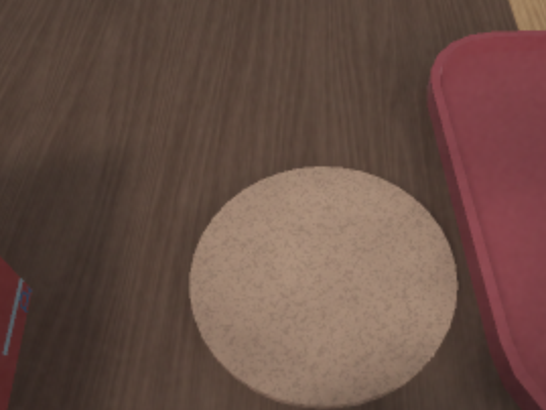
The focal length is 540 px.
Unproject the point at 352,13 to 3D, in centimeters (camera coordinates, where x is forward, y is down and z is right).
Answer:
(28.5, -10.2, 4.3)

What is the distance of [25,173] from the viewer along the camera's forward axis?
0.234 meters

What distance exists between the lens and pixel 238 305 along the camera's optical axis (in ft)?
0.614

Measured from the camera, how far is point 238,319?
184mm

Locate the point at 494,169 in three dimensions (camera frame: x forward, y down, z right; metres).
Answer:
(0.214, -0.015, 0.092)

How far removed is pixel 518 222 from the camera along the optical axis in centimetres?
19.9

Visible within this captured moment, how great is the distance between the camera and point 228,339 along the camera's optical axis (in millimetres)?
180

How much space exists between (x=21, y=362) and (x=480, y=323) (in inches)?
6.09

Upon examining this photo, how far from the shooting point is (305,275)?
19.2cm

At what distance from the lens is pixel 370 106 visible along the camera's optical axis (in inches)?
9.61

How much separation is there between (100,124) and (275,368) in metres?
0.139

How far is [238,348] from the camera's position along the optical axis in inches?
7.02

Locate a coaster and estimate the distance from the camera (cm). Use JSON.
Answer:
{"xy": [323, 287], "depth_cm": 18.8}
